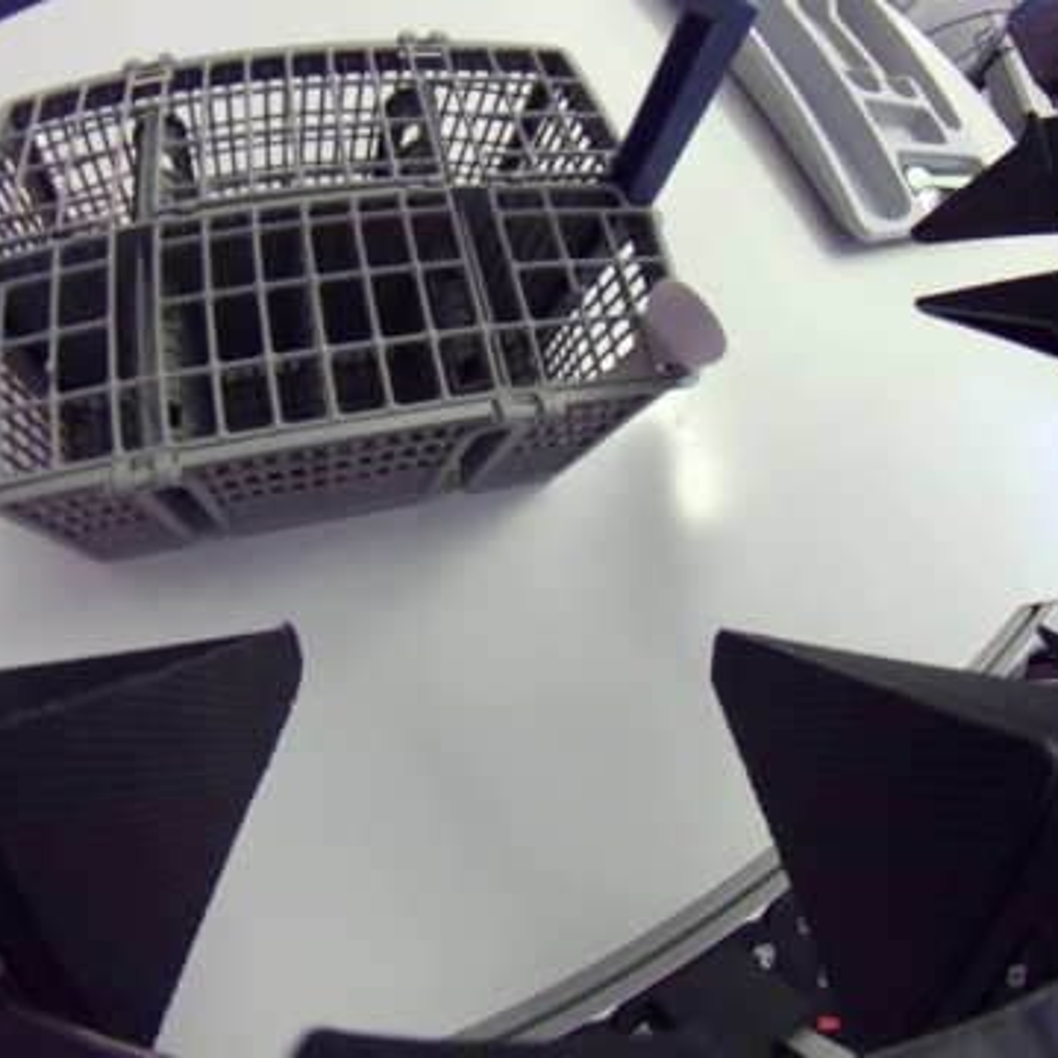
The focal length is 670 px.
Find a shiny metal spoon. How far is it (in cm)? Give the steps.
Location: (683, 318)
Endpoints: (647, 297), (713, 363)
Apparent size = √((713 − 647)² + (363 − 297)²) = 93 px
Actual size ≈ 2.6 cm
Depth = focal length × actual size / apparent size = 670 × 2.6 / 93 = 18.7 cm
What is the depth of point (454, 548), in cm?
28.4
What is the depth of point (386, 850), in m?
0.241
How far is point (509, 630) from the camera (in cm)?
28.0
